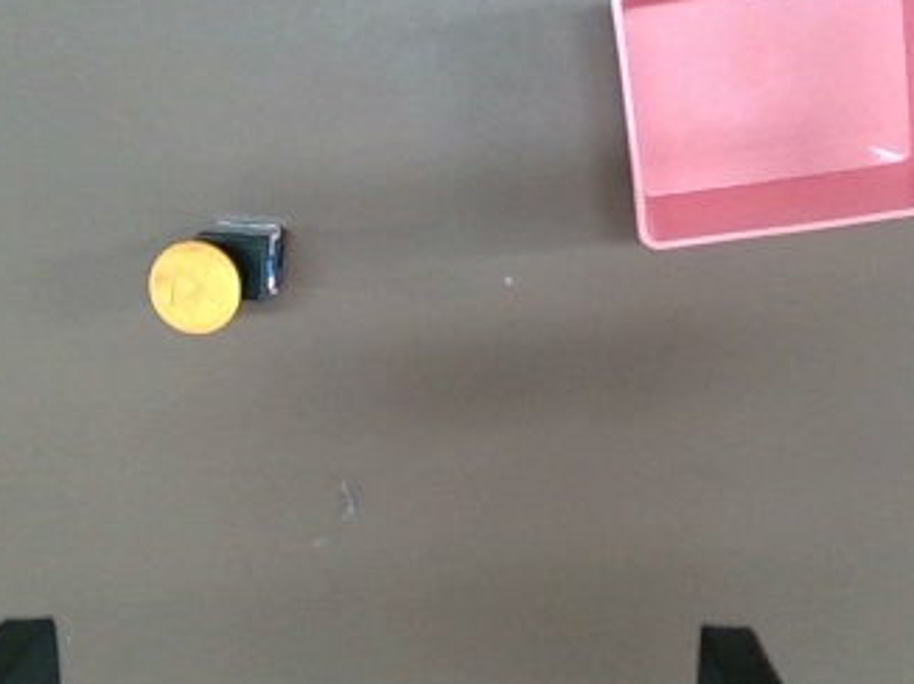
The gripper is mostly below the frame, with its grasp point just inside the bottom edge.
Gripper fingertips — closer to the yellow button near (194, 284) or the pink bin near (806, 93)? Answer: yellow button
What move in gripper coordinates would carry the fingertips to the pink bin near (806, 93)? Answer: 17.2 cm right, 9.6 cm up and 34.4 cm forward
